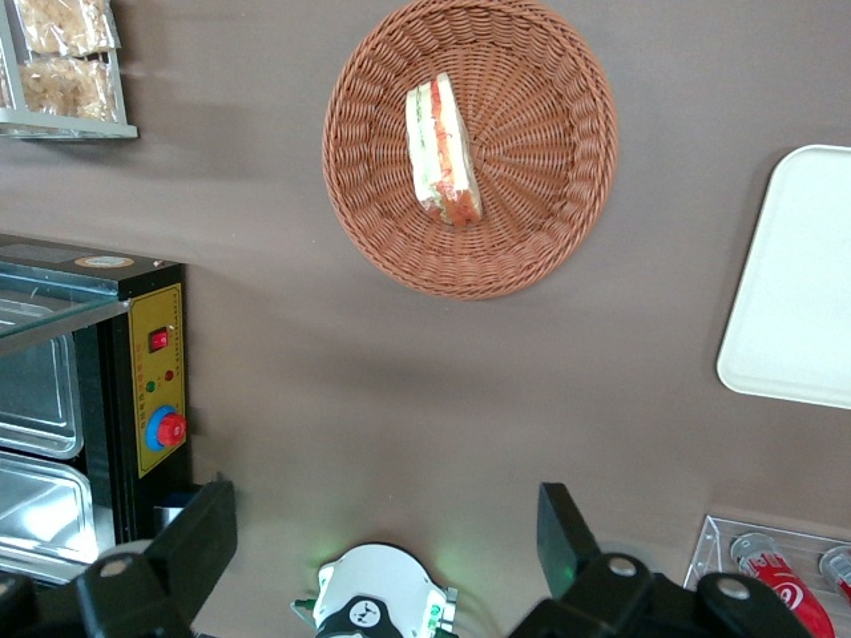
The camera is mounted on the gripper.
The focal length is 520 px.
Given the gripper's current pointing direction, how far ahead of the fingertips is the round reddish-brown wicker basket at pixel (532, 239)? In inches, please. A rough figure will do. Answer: Close to 16 inches.
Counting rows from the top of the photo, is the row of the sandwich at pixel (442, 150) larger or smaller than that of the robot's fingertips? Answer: The row number is smaller for the sandwich at pixel (442, 150).
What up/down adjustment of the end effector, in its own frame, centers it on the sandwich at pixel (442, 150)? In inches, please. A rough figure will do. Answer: The gripper should go 6 inches up.
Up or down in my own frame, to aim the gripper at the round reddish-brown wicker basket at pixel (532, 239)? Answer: Go up.
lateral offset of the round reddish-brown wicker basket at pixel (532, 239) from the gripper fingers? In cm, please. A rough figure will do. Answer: 13 centimeters right.
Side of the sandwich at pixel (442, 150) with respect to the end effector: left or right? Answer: Right for the sandwich at pixel (442, 150).
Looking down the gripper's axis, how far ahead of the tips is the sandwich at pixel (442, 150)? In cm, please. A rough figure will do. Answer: 33 centimeters more.
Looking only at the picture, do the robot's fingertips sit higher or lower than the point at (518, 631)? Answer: In the picture, the robot's fingertips appear higher than the point at (518, 631).
